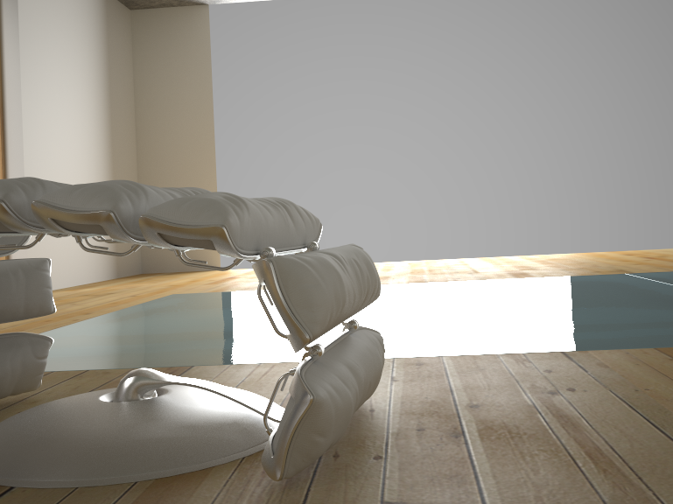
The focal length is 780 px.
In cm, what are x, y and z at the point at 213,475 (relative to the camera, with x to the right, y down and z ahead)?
(-17, 31, 110)

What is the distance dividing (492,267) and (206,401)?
433 cm

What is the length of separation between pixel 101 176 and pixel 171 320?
360cm

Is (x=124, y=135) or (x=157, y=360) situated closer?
(x=157, y=360)

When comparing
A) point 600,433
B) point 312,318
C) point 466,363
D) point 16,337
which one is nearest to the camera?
point 312,318

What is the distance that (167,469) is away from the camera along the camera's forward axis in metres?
1.12

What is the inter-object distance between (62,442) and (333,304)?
46cm

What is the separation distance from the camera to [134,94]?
7.16m

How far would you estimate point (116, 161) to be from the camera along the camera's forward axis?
6.69 meters

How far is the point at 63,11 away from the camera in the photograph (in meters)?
5.73

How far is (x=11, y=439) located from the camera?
1.21 metres

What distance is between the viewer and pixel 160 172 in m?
7.16

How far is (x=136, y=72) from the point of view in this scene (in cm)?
715

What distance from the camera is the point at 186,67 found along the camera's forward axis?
7104mm

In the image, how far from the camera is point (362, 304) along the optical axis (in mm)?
1346

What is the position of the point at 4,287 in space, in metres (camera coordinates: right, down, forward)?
(-0.66, 0.07, 1.57)

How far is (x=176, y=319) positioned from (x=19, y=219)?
2.05 metres

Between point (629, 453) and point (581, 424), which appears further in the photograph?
point (581, 424)

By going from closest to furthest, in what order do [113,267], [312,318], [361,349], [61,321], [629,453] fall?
[312,318], [629,453], [361,349], [61,321], [113,267]

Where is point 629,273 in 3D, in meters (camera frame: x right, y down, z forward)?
(1.61, 0.12, 4.24)

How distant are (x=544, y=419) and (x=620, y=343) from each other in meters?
0.80

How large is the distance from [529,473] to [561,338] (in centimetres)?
116

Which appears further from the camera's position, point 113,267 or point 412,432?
point 113,267
